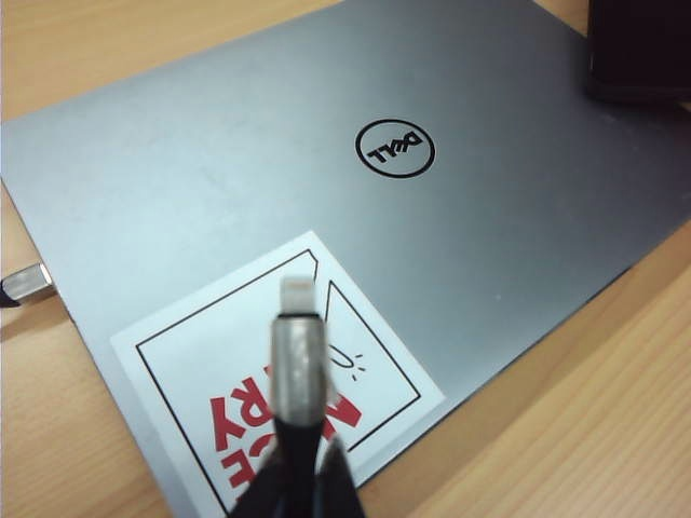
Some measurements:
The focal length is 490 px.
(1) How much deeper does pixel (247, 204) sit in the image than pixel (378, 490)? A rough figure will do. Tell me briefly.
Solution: 4cm.
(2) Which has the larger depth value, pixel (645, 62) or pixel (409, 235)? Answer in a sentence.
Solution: Pixel (645, 62) is farther.
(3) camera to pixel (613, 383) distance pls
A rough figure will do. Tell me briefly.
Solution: Maybe 21cm.
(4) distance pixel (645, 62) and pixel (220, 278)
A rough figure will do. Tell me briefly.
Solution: Somewhere around 27cm.
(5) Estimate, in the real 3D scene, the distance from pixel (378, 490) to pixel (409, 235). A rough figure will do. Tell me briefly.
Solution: 10cm
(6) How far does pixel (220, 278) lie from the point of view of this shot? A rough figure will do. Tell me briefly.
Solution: Close to 20cm.
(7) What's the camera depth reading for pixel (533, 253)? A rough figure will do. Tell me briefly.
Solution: 22cm.
